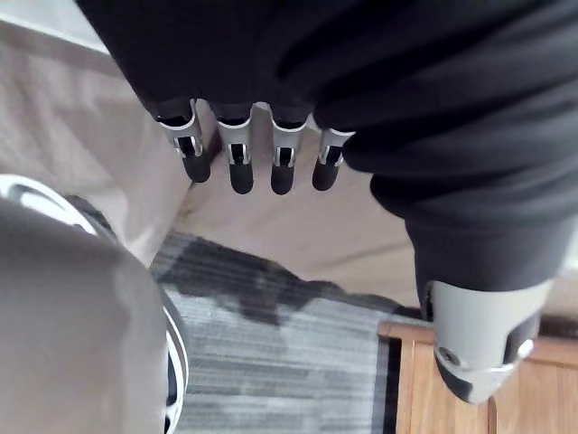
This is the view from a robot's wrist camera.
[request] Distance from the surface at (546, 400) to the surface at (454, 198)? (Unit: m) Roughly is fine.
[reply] 0.64
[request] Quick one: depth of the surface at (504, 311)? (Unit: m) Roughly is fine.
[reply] 0.07
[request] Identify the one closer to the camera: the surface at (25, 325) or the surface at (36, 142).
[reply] surface at (25, 325)
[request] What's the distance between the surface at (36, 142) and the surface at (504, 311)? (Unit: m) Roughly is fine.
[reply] 0.29
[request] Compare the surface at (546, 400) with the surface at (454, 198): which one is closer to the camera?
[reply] surface at (454, 198)
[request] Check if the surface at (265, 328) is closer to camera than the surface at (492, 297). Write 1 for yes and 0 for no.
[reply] 0
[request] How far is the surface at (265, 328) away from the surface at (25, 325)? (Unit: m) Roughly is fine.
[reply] 0.54
